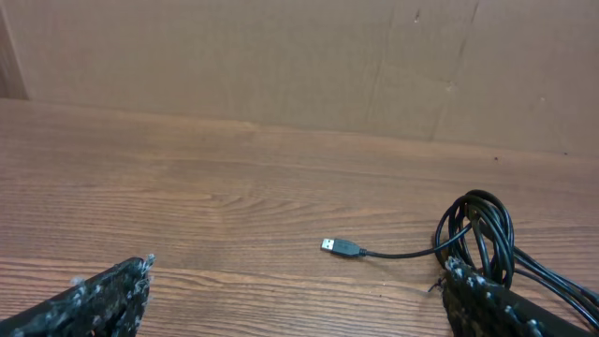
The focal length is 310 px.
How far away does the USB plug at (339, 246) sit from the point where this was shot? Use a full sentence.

The USB plug at (339, 246) is at a depth of 0.33 m.

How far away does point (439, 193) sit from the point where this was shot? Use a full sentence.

Point (439, 193) is at a depth of 0.46 m.

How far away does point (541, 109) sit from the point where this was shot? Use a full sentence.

Point (541, 109) is at a depth of 0.61 m.

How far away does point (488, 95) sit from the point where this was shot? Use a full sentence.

Point (488, 95) is at a depth of 0.60 m.

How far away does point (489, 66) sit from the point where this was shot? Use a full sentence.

Point (489, 66) is at a depth of 0.57 m.

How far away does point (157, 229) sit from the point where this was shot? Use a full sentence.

Point (157, 229) is at a depth of 0.33 m.

